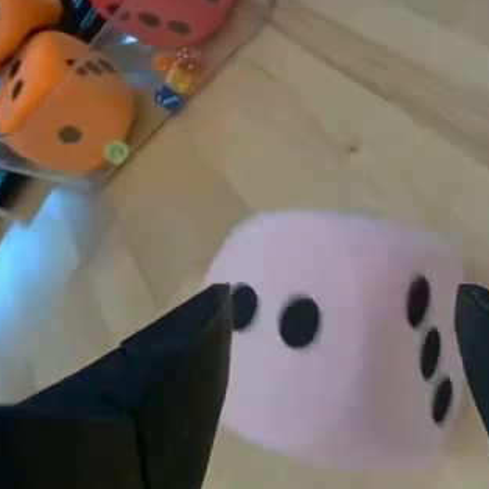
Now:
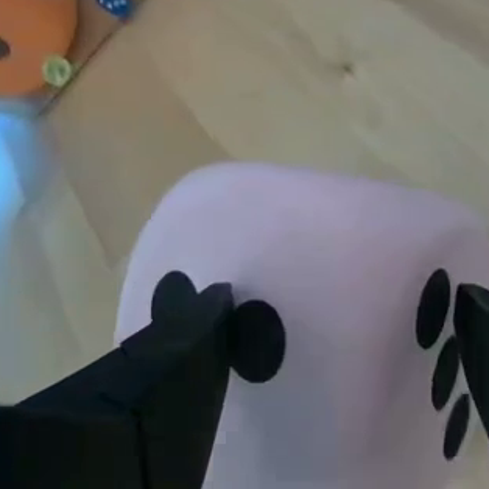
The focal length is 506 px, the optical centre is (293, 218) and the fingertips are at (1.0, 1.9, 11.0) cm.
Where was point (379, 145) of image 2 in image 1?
[377, 204]
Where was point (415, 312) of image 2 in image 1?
[405, 304]
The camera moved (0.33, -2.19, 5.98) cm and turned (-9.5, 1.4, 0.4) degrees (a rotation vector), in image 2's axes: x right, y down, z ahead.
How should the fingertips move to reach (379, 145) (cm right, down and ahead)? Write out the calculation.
In image 1: (377, 204)
Lens distortion: small
With the camera's turn undone = (377, 204) rotated by (9.5, -1.4, -0.4) degrees = (365, 119)
Parallax in y = 119 - 145 = -26 px
Pixels from centre = 119 - 218 = -99 px
Depth = (focal length * move down - pixels from centre * move ahead) / parallax = (506 * (-2.19) - (-99) * 5.98) / (-26) = (-1108.14 - (-592.02)) / (-26) = -516.12 / (-26) = 19.9 cm
Right of the camera = (x - centre x) * depth / focal length = (379 - 293) * 19.9 / 506 = 3.4 cm
Down from the camera = (y - centre y) * depth / focal length = (145 - 218) * 19.9 / 506 = -2.9 cm
From the fingertips = (right, down, depth) - fingertips = (3.4, -2.9, 19.9) - (1.0, 1.9, 11.0) = (2.4, -4.8, 8.9) cm
Is that point where the fingertips would close? no
